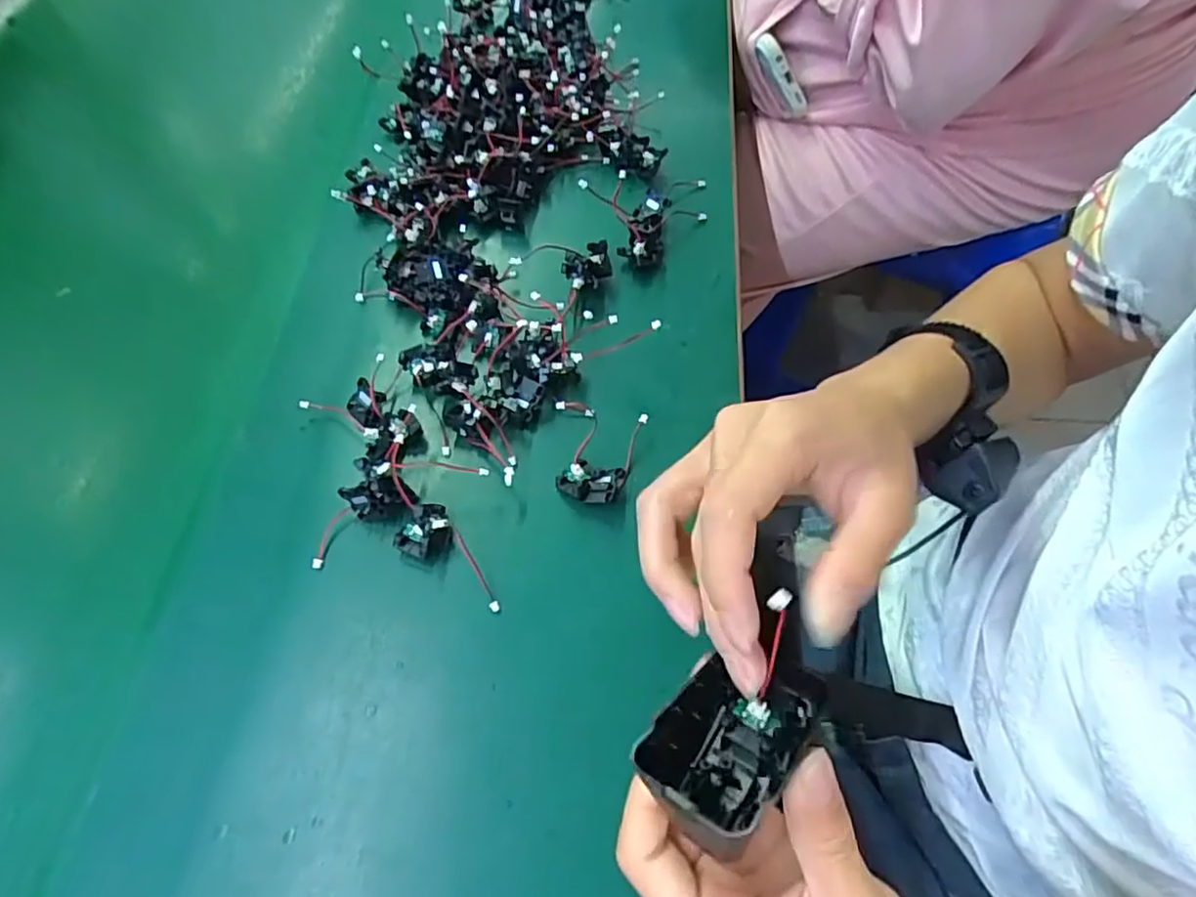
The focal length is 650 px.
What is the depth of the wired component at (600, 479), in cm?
37.0
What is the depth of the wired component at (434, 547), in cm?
33.5
